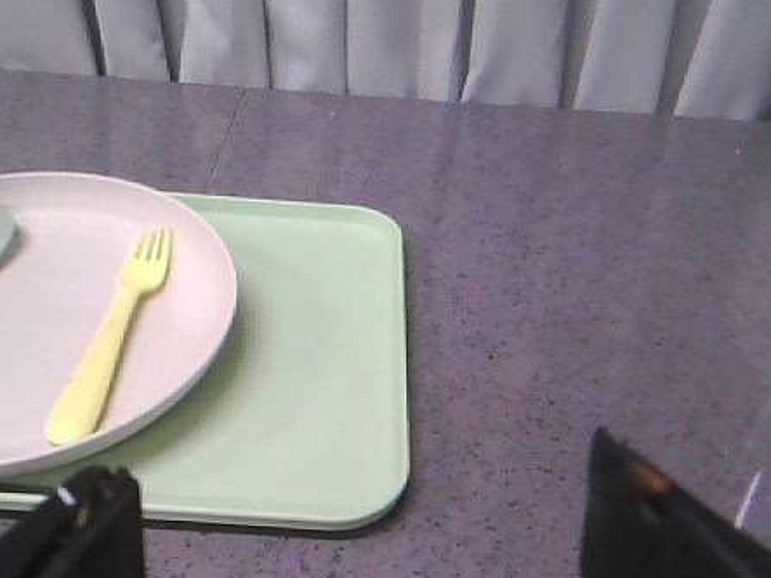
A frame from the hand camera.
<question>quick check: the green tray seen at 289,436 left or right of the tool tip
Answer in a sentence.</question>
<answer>The green tray seen at 289,436 lies to the gripper's left.</answer>
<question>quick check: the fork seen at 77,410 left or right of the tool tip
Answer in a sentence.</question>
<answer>The fork seen at 77,410 lies to the gripper's left.</answer>
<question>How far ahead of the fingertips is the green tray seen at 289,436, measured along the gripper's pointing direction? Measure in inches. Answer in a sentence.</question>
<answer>Along where the gripper points, the separation between its tips and the green tray seen at 289,436 is 10.0 in.</answer>
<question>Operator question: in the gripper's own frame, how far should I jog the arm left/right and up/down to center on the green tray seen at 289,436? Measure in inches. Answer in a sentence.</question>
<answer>The alignment correction needed for the green tray seen at 289,436 in the tool frame is 1.1 in left and 5.4 in down.</answer>
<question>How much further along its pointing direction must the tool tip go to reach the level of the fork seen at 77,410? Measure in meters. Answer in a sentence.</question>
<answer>To be level with the fork seen at 77,410, the gripper must still advance 0.254 m.</answer>
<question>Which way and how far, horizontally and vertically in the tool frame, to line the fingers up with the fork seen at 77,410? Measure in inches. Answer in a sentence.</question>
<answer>The alignment correction needed for the fork seen at 77,410 in the end effector's frame is 5.0 in left and 4.8 in down.</answer>
